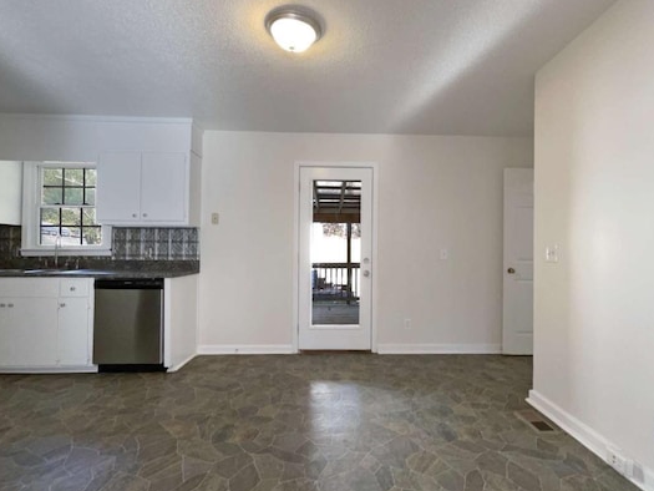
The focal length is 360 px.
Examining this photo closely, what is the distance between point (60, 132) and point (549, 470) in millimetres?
4714

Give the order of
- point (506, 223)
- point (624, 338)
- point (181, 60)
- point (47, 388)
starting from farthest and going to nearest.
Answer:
point (506, 223)
point (47, 388)
point (181, 60)
point (624, 338)

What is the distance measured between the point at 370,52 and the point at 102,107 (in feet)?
8.36

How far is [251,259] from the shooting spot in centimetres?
394

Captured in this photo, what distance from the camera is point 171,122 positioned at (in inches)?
141

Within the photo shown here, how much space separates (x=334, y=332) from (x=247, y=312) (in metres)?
0.96

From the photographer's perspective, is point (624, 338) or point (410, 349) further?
point (410, 349)

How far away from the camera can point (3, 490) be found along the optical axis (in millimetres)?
1839

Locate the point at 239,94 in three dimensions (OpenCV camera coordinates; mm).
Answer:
(-703, -1235, 2923)

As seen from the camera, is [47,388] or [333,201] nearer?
[47,388]

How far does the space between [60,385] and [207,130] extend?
265 cm

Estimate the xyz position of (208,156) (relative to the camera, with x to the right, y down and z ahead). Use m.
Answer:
(-1.27, -0.97, 3.92)

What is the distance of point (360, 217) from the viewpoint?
13.0 ft

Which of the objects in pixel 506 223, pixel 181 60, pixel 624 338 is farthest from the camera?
pixel 506 223

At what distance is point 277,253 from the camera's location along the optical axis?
3941 millimetres

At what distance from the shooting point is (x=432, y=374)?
130 inches

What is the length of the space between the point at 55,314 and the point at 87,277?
1.41ft

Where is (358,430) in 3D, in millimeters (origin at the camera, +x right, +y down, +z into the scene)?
(201, 1155, 2323)

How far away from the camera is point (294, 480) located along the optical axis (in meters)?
1.86

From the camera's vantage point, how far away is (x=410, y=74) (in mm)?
2509

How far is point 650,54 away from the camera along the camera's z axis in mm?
1583

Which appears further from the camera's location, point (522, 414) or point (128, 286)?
point (128, 286)

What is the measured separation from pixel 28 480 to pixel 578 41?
12.4 feet
